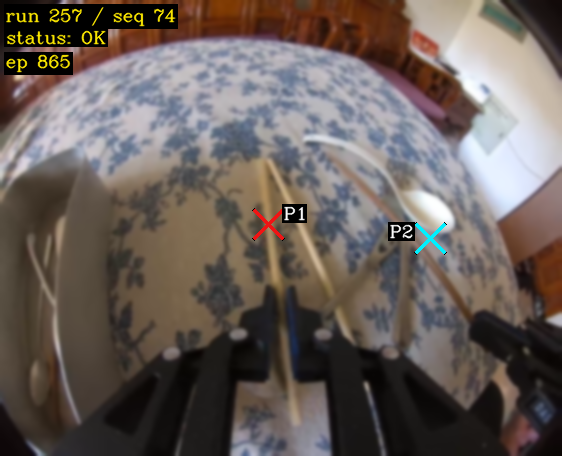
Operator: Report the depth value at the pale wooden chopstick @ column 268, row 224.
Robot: about 15.2 cm
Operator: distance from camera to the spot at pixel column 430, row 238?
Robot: about 18.3 cm
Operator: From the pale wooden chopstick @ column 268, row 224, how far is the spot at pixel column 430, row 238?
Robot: about 16.5 cm
